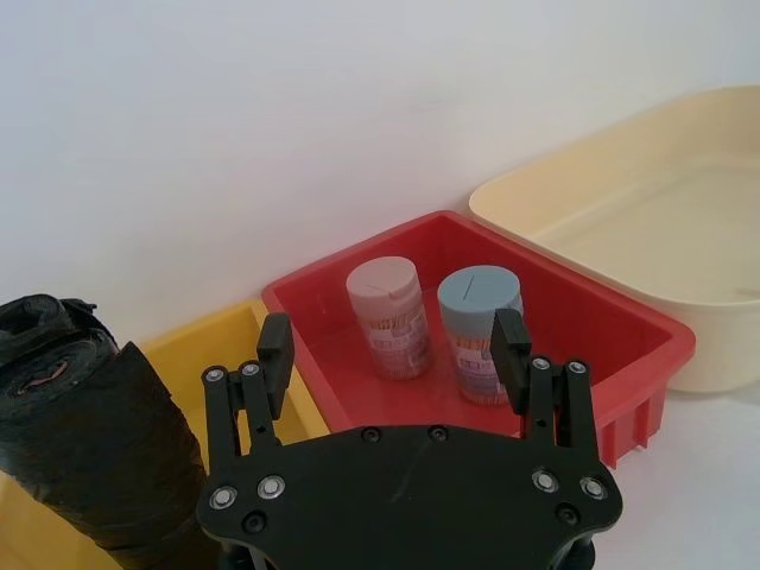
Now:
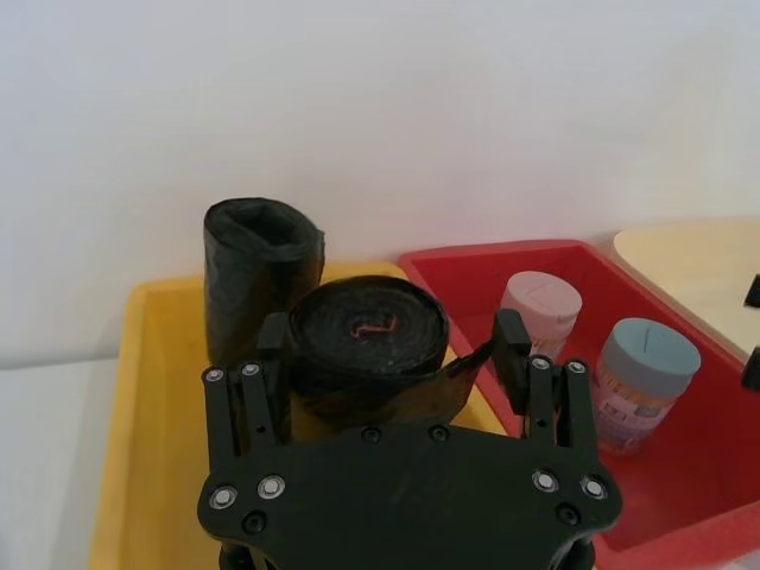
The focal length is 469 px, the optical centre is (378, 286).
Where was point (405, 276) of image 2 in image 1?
[265, 308]
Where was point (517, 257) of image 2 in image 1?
[375, 249]
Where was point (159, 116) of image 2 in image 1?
out of view
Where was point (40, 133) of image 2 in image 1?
out of view
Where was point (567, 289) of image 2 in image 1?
[399, 263]
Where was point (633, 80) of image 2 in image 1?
[399, 56]
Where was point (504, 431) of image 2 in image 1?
[323, 421]
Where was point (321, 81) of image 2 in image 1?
[86, 171]
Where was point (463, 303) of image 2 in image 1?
[342, 309]
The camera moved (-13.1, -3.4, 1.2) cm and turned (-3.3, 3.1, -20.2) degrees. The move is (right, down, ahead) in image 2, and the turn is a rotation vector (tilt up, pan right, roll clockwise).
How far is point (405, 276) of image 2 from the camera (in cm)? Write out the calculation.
In image 1: (265, 308)
Lens distortion: small
Without the rotation = (265, 308) rotated by (3.3, -3.1, 20.2) degrees = (242, 236)
Parallax in x = 242 - 405 = -163 px
Pixels from centre = 242 - 378 = -136 px
Depth = (focal length * move right - pixels from centre * move ahead) / parallax = (469 * (-13.1) - (-136) * 1.2) / (-163) = (-6143.9 - (-163.2)) / (-163) = -5980.7 / (-163) = 36.7 cm
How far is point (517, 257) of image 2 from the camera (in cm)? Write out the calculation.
In image 1: (375, 249)
Lens distortion: small
Without the rotation = (375, 249) rotated by (3.3, -3.1, 20.2) degrees = (368, 219)
Parallax in x = 368 - 517 = -149 px
Pixels from centre = 368 - 378 = -10 px
Depth = (focal length * move right - pixels from centre * move ahead) / parallax = (469 * (-13.1) - (-10) * 1.2) / (-149) = (-6143.9 - (-12)) / (-149) = -6131.9 / (-149) = 41.2 cm
